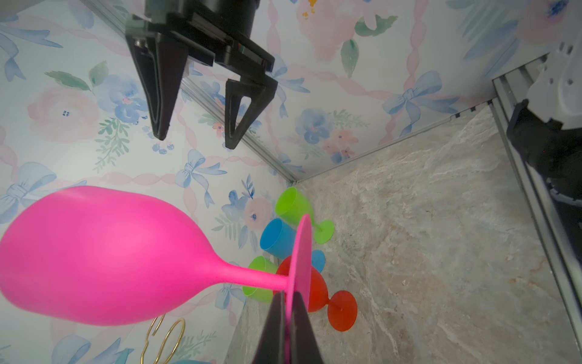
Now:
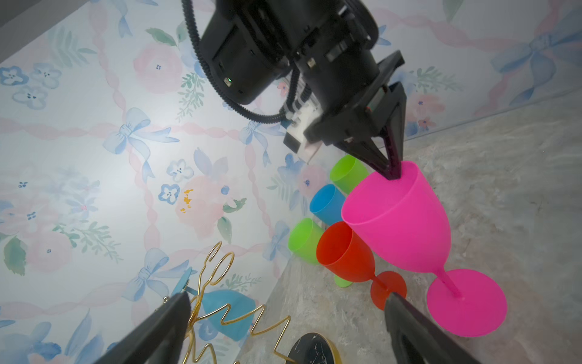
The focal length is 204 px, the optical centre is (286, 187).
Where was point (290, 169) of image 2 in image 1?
[235, 206]
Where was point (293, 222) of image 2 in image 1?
[244, 261]
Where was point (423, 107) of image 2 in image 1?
[342, 140]
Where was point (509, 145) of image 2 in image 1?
[405, 168]
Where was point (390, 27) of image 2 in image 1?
[307, 79]
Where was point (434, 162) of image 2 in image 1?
[359, 185]
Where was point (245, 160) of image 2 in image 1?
[185, 205]
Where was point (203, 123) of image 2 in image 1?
[130, 171]
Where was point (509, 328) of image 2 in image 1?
[432, 317]
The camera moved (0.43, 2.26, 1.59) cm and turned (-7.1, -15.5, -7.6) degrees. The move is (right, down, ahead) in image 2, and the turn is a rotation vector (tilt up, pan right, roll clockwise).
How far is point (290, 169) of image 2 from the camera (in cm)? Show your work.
Match in image 1: (235, 206)
Lens distortion: small
Without the rotation = (235, 206) rotated by (7.1, 15.5, 7.6) degrees = (291, 177)
Disparity in y = 177 - 169 = 8 px, too small to triangulate
Depth ≈ 82.0 cm
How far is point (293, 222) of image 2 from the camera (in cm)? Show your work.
Match in image 1: (244, 261)
Lens distortion: small
Without the rotation = (244, 261) rotated by (7.1, 15.5, 7.6) degrees = (293, 230)
Disparity in y = 230 - 222 = 8 px, too small to triangulate
Depth ≈ 80.6 cm
